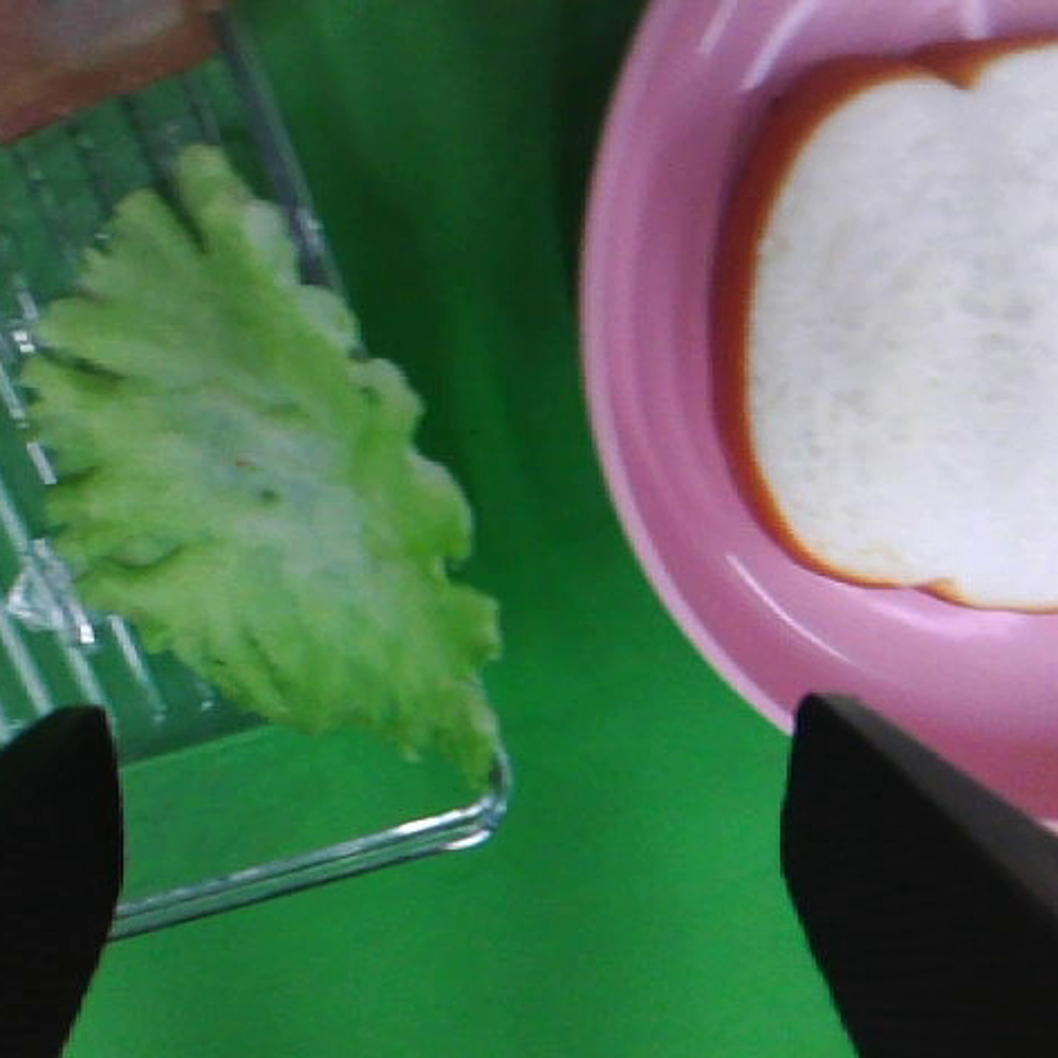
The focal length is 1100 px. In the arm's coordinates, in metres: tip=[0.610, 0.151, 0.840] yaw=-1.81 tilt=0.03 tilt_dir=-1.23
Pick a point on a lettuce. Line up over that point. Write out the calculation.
Lettuce: pixel (245, 503)
Spot straight below the gripper: (436, 612)
Offset right in the picture: about -0.034 m
Offset up in the picture: about -0.003 m
Picture right, in the arm's axes = (cos(yaw), sin(yaw)) = (cos(-1.81), sin(-1.81)) = (-0.237, -0.972)
Picture up, in the arm's axes = (-sin(yaw), cos(yaw)) = (0.972, -0.237)
Move = offset right * picture right + offset up * picture up = -0.034 * (-0.237, -0.972) + (-0.003) * (0.972, -0.237) = (0.005, 0.034) m
Goal = tip + move = (0.610, 0.151) + (0.005, 0.034) = (0.615, 0.185) m
Length of the move = sqrt(0.005^2 + 0.034^2) = 0.034 m
Lined up before moving (within 0.02 m)? 0.034 >= 0.02, so no
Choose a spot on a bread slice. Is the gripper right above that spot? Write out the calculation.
Bread slice: pixel (942, 319)
Spot straight below the gripper: (436, 612)
Offset right in the picture: about 0.086 m
Offset up in the picture: about 0.035 m
Picture right, in the arm's axes = (cos(yaw), sin(yaw)) = (cos(-1.81), sin(-1.81)) = (-0.237, -0.972)
Picture up, in the arm's axes = (-sin(yaw), cos(yaw)) = (0.972, -0.237)
Move = offset right * picture right + offset up * picture up = 0.086 * (-0.237, -0.972) + 0.035 * (0.972, -0.237) = (0.014, -0.092) m
Goal = tip + move = (0.610, 0.151) + (0.014, -0.092) = (0.624, 0.059) m
Length of the move = sqrt(0.014^2 + (-0.092)^2) = 0.093 m
Lined up (within 0.02 m)? 0.093 >= 0.02, so no
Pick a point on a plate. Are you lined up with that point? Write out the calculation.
Plate: pixel (1047, 704)
Spot straight below the gripper: (436, 612)
Offset right in the picture: about 0.125 m
Offset up in the picture: about -0.044 m
Picture right, in the arm's axes = (cos(yaw), sin(yaw)) = (cos(-1.81), sin(-1.81)) = (-0.237, -0.972)
Picture up, in the arm's axes = (-sin(yaw), cos(yaw)) = (0.972, -0.237)
Move = offset right * picture right + offset up * picture up = 0.125 * (-0.237, -0.972) + (-0.044) * (0.972, -0.237) = (-0.072, -0.111) m
Goal = tip + move = (0.610, 0.151) + (-0.072, -0.111) = (0.538, 0.040) m
Length of the move = sqrt((-0.072)^2 + (-0.111)^2) = 0.132 m
Lined up (within 0.02 m)? 0.132 >= 0.02, so no
